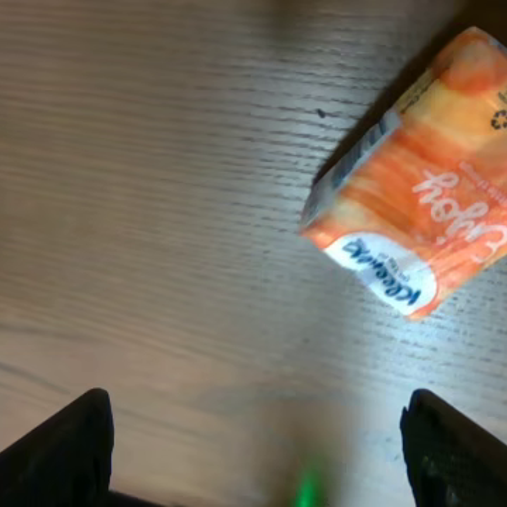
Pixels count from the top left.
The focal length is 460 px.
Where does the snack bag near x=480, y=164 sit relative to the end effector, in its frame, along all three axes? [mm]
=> That's 57 mm right, 42 mm up and 41 mm forward.
